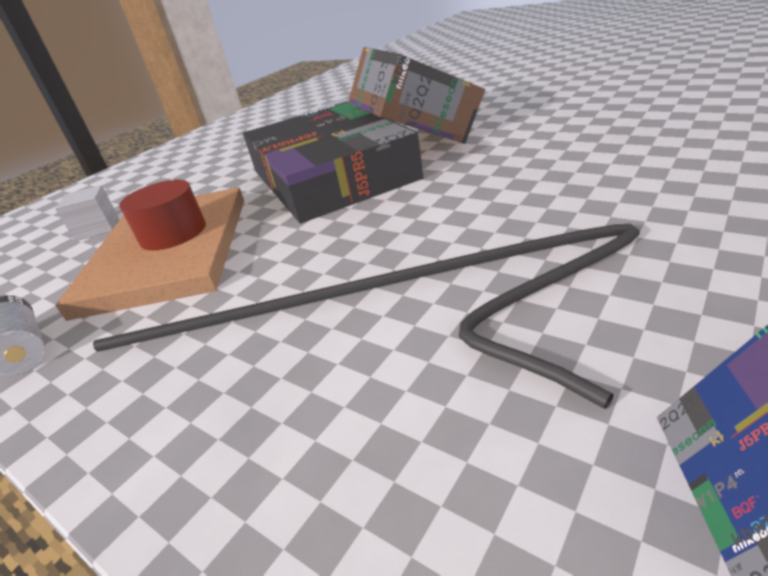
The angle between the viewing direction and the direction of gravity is 55 deg.
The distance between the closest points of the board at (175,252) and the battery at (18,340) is 1.1 cm.
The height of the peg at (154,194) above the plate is 3.0 cm.
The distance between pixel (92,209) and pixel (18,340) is 16.4 cm.
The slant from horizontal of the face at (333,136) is 0 deg.
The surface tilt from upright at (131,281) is 90 deg.
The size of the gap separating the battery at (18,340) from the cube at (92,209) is 11.5 cm.
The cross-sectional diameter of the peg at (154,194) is 4.7 cm.
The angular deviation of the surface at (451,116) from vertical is 0 deg.
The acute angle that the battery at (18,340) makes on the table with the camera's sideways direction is 51 deg.
